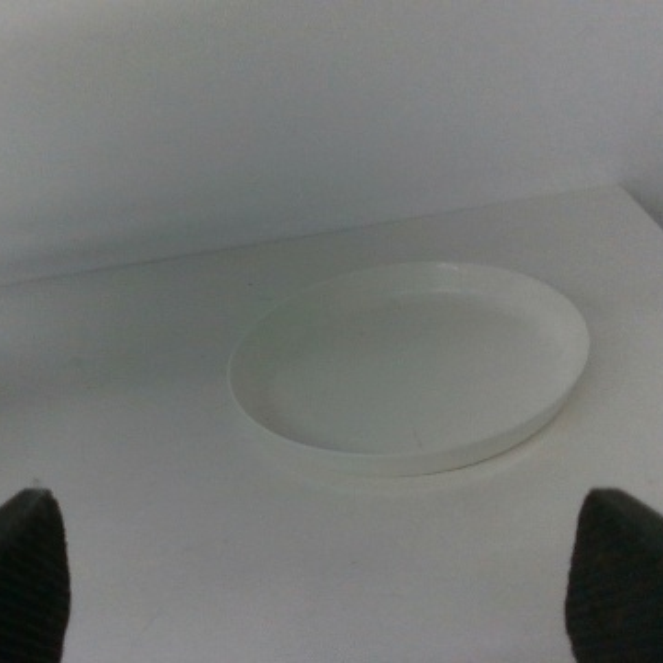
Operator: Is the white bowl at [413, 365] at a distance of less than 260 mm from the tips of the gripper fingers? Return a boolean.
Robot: False
